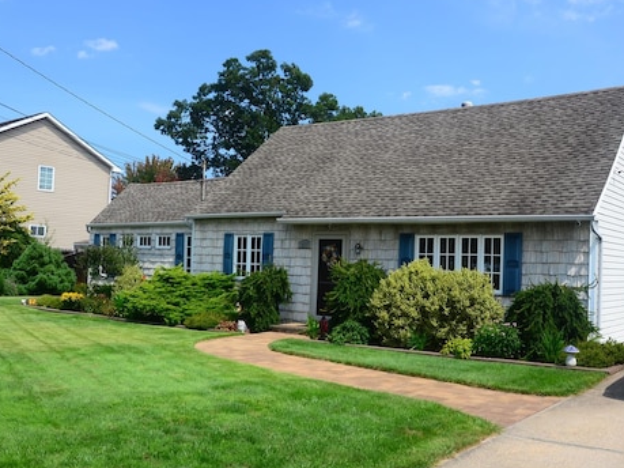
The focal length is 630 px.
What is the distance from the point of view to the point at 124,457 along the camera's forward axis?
5286mm

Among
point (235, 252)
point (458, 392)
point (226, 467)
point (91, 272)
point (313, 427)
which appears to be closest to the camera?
point (226, 467)

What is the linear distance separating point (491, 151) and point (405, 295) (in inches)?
204

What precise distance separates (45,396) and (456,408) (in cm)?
486

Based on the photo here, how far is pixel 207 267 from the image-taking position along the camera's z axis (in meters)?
19.0

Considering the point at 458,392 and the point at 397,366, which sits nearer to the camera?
the point at 458,392

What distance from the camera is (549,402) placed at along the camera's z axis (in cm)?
820

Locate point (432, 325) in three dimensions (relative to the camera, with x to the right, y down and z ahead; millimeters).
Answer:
(2406, 1823, 12628)

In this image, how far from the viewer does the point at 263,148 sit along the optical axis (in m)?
21.7

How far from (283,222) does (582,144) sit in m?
7.44

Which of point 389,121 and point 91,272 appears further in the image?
point 91,272

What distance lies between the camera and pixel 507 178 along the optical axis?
14.4 meters

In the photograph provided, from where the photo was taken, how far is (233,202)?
18.7 m

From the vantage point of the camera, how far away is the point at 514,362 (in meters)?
11.2

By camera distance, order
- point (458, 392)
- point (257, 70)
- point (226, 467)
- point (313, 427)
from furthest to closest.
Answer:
point (257, 70)
point (458, 392)
point (313, 427)
point (226, 467)

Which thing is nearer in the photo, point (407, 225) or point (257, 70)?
point (407, 225)

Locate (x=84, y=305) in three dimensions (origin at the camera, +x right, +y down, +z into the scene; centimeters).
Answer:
(-713, 224, 2002)

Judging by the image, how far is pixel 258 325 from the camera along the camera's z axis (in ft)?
51.7

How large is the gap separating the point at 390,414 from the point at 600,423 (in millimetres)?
2330

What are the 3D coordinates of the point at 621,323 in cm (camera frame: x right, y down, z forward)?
(723, 208, 1479)

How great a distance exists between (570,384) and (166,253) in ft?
60.7

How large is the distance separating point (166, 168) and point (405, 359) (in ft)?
144

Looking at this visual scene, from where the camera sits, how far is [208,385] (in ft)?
27.6
